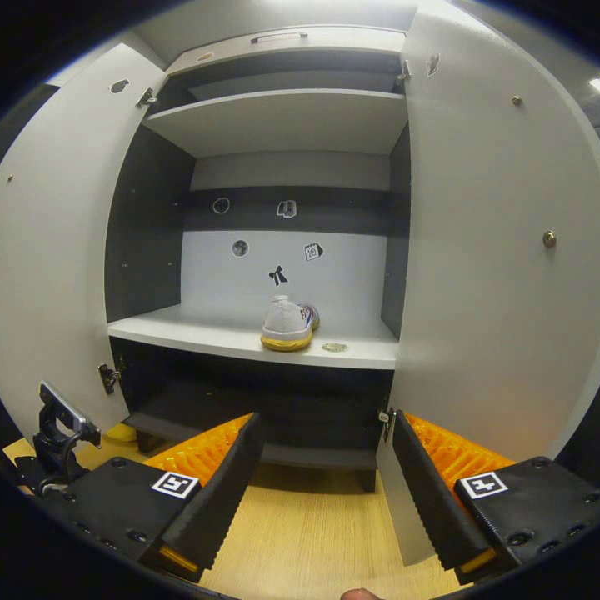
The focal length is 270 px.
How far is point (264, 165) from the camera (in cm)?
54.3
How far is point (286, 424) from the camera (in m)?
0.429
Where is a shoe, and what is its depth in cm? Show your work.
Position in the image: (292, 319)
Edges: (265, 317), (311, 334)
Size in the image = √((311 - 265)² + (334 - 317)²) = 49 px
Physical size ≈ 6.5 cm
Depth = focal length · physical size / size in the image = 270 · 6.5 / 49 = 35.8 cm
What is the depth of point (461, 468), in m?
0.080
